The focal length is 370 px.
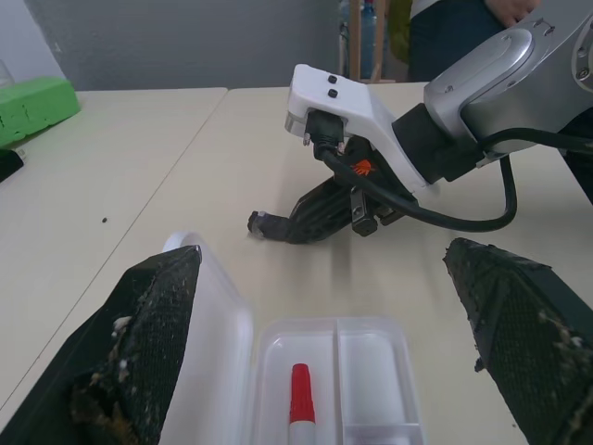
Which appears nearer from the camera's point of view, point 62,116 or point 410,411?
point 410,411

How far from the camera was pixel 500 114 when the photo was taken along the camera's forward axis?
19.0 cm

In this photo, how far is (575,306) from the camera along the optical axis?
64 millimetres

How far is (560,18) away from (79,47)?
95.7 cm

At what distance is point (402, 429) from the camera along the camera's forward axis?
0.644ft

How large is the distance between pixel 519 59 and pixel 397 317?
165mm

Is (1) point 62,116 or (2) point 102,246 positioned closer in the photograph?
(2) point 102,246

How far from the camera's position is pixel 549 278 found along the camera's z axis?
0.07 m

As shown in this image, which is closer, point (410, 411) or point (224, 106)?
point (410, 411)

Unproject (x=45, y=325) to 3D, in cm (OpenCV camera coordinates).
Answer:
(-19.7, 8.0, 28.3)

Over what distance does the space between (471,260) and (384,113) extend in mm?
156

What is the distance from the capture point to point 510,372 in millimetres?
74

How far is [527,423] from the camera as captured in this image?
6.9cm

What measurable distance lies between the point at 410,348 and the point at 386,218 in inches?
3.35

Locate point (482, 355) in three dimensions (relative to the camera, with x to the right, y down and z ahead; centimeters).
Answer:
(4.3, 3.1, 8.5)

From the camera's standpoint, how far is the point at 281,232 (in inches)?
11.86

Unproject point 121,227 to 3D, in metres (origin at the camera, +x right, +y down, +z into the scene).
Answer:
(-0.175, 0.003, 0.362)

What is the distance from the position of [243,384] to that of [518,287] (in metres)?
0.18

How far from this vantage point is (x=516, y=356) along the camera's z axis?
7.2cm

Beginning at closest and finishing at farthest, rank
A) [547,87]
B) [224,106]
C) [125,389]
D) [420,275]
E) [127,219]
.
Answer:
[125,389] < [547,87] < [420,275] < [127,219] < [224,106]

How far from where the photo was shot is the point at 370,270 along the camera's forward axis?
0.28 meters

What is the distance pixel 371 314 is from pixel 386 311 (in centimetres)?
1.1

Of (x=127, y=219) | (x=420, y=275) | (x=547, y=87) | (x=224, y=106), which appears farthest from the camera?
(x=224, y=106)
